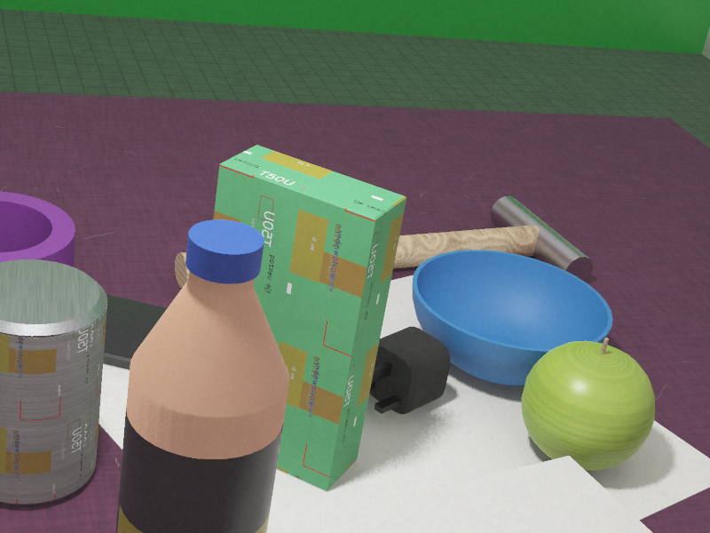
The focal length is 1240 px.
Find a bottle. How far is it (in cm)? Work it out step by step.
Location: (206, 399)
Opposite edges: (130, 372), (288, 387)
Size in pixels = sqrt((288 - 130)**2 + (387 - 372)**2) = 159 px
Actual size ~ 6.5 cm
Distance from the camera = focal length * actual size / size in pixels = 1240 * 6.5 / 159 = 50.7 cm
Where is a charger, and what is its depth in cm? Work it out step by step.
Location: (409, 370)
Opposite edges: (403, 413), (419, 329)
Size in pixels = sqrt((419 - 403)**2 + (413 - 329)**2) = 86 px
Actual size ~ 5.4 cm
Distance from the camera = focal length * actual size / size in pixels = 1240 * 5.4 / 86 = 77.9 cm
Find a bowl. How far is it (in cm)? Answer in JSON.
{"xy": [504, 311], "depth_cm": 88.5}
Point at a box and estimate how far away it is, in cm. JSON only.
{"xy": [318, 294], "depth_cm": 64.6}
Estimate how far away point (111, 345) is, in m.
0.775
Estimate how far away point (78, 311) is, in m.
0.610
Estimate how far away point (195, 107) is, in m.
1.185
